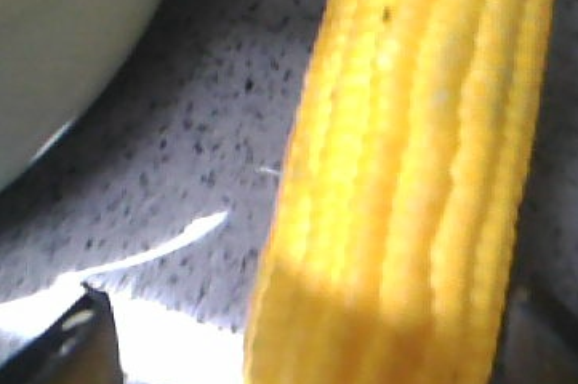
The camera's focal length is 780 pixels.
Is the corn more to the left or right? right
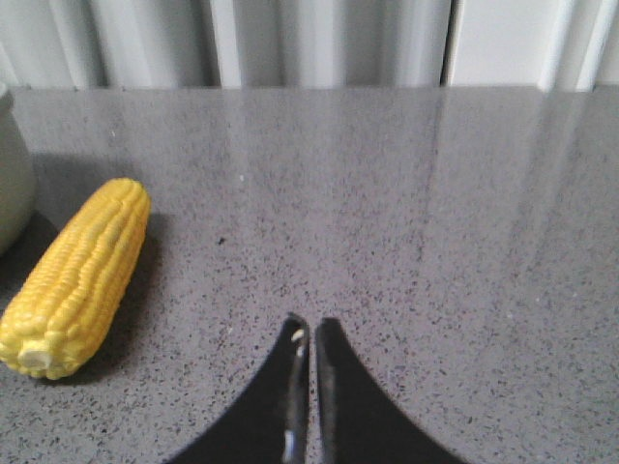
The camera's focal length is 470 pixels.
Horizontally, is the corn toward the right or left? left
